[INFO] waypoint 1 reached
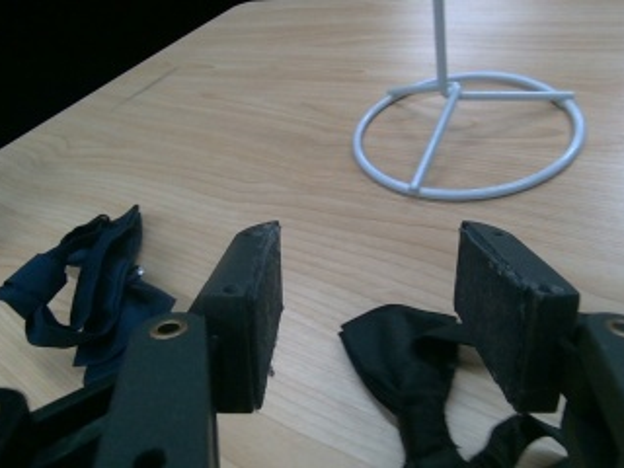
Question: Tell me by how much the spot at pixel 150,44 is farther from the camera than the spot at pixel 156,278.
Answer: 62.6 cm.

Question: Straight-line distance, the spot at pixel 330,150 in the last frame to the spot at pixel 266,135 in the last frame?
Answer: 6.2 cm.

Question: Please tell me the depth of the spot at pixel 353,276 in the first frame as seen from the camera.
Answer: 20.1 cm.

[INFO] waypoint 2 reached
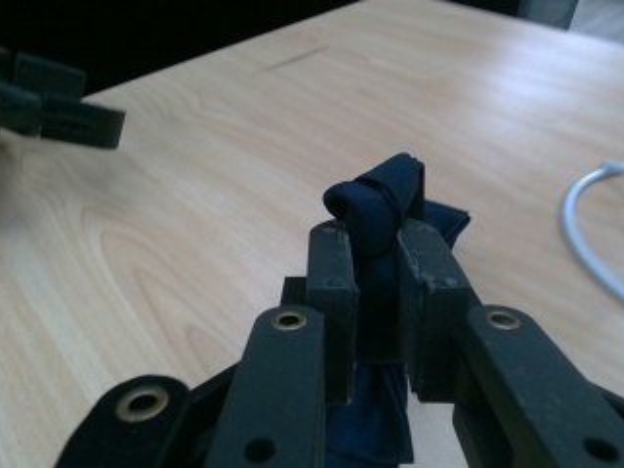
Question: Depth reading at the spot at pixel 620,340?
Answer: 17.2 cm.

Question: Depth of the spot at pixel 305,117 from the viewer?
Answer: 32.0 cm.

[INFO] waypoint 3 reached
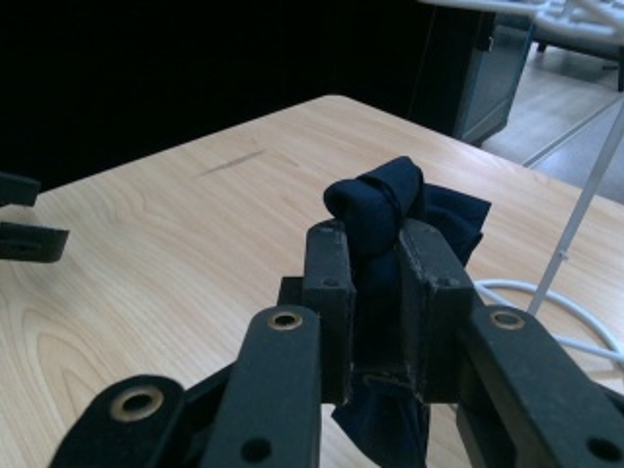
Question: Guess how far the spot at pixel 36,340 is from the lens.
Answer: 28.3 cm.

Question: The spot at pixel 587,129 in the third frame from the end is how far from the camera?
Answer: 23.3 cm.

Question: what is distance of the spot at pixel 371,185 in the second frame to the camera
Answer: 11.6 cm.

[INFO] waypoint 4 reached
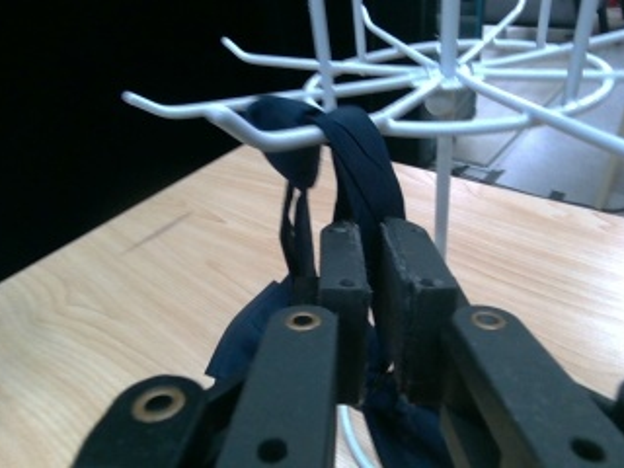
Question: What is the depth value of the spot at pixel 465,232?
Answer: 38.8 cm.

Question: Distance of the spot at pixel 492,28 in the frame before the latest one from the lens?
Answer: 131.3 cm.

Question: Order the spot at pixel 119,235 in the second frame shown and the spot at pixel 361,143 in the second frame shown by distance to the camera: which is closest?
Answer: The spot at pixel 119,235 in the second frame shown.

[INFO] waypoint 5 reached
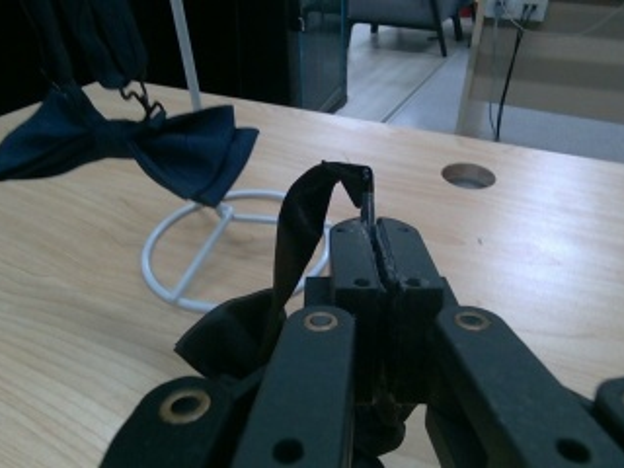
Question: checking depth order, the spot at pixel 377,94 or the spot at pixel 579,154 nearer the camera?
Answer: The spot at pixel 579,154.

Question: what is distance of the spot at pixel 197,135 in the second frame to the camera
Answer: 31.2 cm.

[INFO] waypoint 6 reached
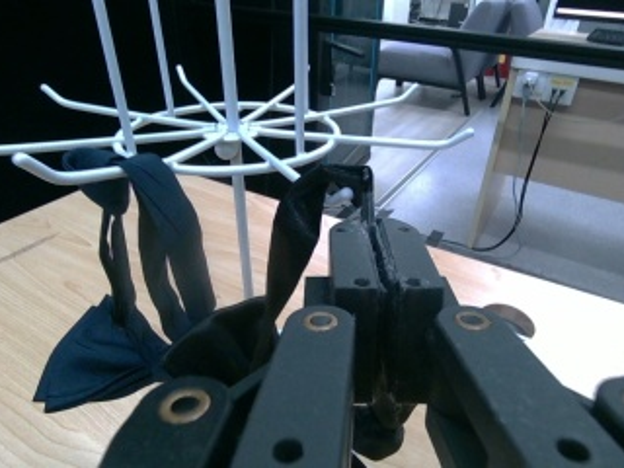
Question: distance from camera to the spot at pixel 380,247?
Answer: 9.6 cm.

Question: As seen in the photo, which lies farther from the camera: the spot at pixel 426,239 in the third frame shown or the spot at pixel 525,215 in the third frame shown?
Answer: The spot at pixel 525,215 in the third frame shown.

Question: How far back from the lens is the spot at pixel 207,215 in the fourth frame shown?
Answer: 47.7 cm.

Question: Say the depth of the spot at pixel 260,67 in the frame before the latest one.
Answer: 144.3 cm.

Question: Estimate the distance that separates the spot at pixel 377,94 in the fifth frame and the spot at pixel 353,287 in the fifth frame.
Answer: 248.9 cm.

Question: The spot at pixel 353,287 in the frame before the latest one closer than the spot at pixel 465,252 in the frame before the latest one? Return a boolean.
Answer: True

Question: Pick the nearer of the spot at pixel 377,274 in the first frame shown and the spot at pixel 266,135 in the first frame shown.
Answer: The spot at pixel 377,274 in the first frame shown.

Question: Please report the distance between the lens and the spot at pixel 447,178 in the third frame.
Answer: 45.0 cm.

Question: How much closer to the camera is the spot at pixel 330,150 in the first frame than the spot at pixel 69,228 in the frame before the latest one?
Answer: 6.1 cm.

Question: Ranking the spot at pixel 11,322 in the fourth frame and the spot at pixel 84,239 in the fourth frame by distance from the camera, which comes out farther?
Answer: The spot at pixel 84,239 in the fourth frame.

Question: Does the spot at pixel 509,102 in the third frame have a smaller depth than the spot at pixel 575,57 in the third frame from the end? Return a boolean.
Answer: False

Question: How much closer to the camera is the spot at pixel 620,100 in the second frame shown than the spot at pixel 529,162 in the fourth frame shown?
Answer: 137.2 cm.

